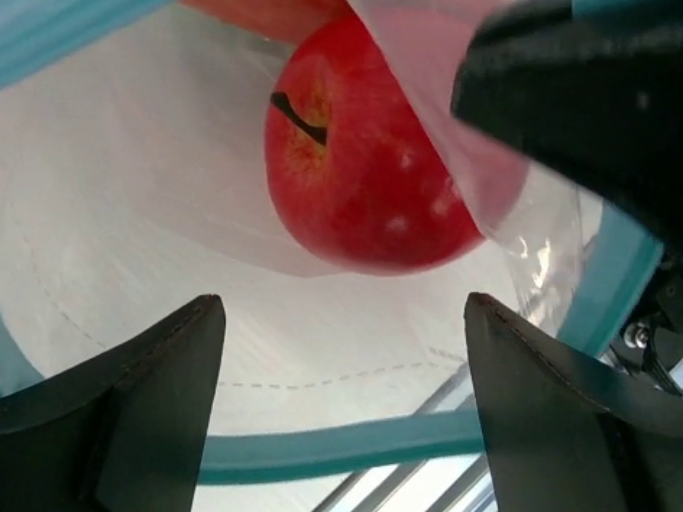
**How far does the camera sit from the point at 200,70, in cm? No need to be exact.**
20 cm.

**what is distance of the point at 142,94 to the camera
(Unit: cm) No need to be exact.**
20 cm.

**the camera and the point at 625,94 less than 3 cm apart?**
No.

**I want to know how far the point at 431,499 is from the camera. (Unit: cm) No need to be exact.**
28 cm.

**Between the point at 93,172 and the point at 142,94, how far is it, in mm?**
33 mm.

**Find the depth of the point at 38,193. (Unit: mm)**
198 mm.

